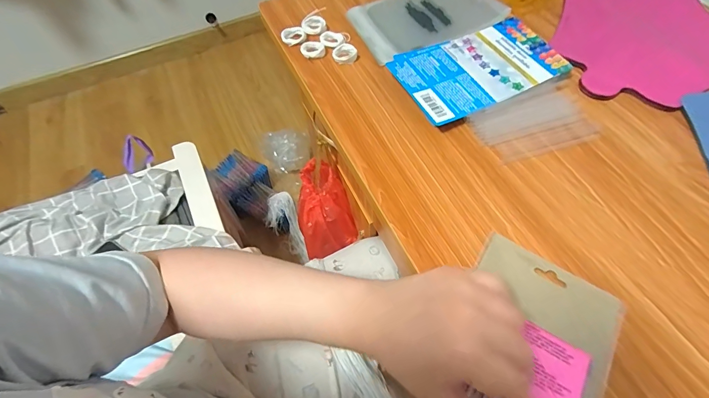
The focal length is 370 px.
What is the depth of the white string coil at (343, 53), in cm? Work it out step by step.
Opposite edges: (331, 53), (358, 53)
True size ≈ 3.4 cm
Apparent size = 358 - 331 = 27 px
Distance = focal length × true size / apparent size = 370 × 3.4 / 27 = 46.6 cm
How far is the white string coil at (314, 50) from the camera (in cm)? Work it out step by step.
Opposite edges: (300, 50), (325, 50)
True size ≈ 3.5 cm
Apparent size = 325 - 300 = 25 px
Distance = focal length × true size / apparent size = 370 × 3.5 / 25 = 51.8 cm
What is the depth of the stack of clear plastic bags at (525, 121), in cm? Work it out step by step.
Opposite edges: (484, 144), (577, 105)
True size ≈ 11.3 cm
Apparent size = √((577 - 484)² + (144 - 105)²) = 101 px
Distance = focal length × true size / apparent size = 370 × 11.3 / 101 = 41.4 cm
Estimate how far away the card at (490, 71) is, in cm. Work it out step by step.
Opposite edges: (385, 65), (571, 67)
True size ≈ 22.7 cm
Apparent size = √((571 - 385)² + (67 - 65)²) = 186 px
Distance = focal length × true size / apparent size = 370 × 22.7 / 186 = 45.2 cm
